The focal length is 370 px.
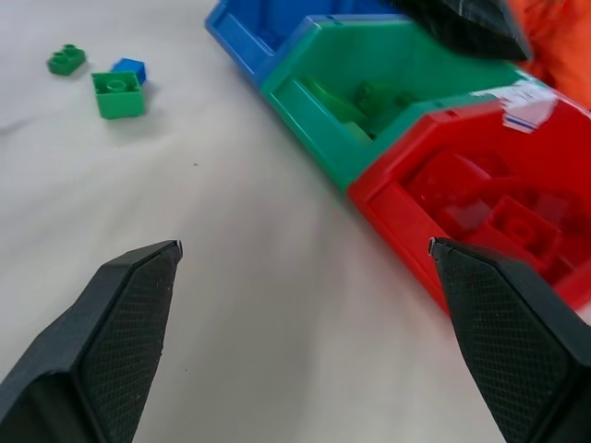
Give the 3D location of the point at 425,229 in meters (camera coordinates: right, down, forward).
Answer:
(0.075, 0.005, 0.203)

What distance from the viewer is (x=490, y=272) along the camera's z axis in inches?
2.94

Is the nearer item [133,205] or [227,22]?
[133,205]

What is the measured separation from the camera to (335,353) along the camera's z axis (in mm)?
187

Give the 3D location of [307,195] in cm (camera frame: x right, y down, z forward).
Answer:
(1.2, -1.8, 26.0)

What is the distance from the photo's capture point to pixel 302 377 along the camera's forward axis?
175 millimetres

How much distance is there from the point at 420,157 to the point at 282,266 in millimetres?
109

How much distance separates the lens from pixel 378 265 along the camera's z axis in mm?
228

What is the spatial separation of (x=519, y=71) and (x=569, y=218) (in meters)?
0.122

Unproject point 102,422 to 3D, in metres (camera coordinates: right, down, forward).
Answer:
(-0.031, 0.033, 0.060)

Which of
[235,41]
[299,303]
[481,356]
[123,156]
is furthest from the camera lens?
[235,41]

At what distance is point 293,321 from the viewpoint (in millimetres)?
195

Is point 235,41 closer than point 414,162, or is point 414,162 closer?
point 414,162

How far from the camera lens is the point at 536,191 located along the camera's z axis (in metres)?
0.268

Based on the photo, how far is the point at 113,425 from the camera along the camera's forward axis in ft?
0.205

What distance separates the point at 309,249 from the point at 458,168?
0.101m

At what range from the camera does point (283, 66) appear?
0.922 ft

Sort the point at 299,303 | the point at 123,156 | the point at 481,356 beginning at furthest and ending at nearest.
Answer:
the point at 123,156
the point at 299,303
the point at 481,356

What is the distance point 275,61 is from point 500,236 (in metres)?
0.205

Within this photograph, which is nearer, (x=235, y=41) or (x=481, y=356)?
(x=481, y=356)

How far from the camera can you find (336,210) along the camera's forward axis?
254mm

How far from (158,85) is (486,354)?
32.0cm

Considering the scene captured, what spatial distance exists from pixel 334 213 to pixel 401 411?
126 millimetres
